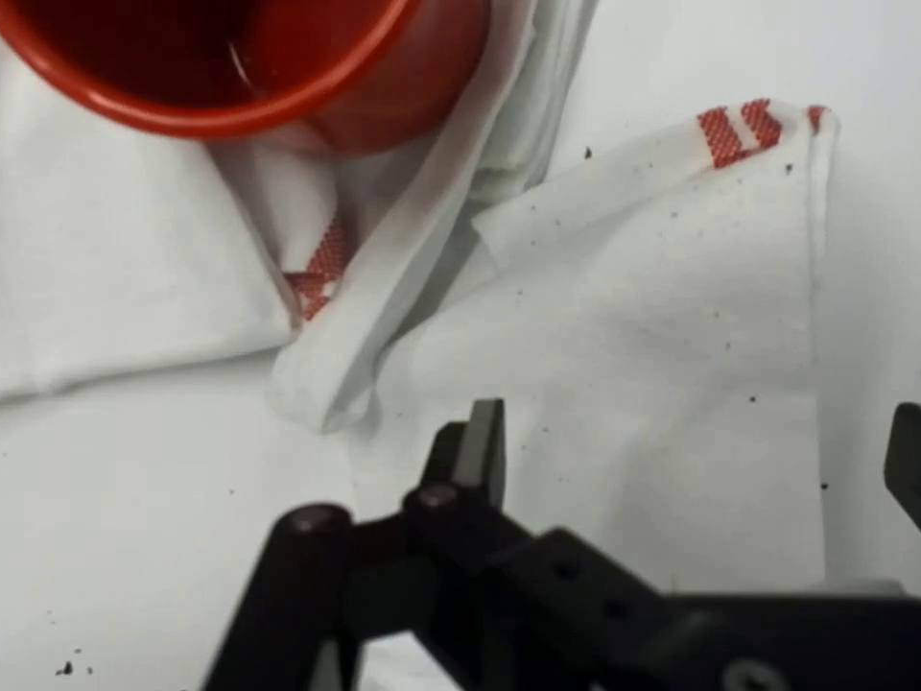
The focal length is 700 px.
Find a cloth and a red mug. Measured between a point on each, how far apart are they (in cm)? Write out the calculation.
Cloth: pixel (623, 318), depth ~ 20.9 cm
Red mug: pixel (209, 75), depth ~ 19.4 cm
Difference in the image plane ~ 13.3 cm
Depth difference = 20.9 - 19.4 = 1.5 cm
Distance = sqrt(difference in the image plane**2 + depth difference**2) = sqrt(13.3**2 + 1.5**2) = 13.4 cm
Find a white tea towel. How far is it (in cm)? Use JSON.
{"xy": [111, 270], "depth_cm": 22.8}
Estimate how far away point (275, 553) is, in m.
0.101
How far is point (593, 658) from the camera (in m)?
0.081
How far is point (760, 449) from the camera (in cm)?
20.5
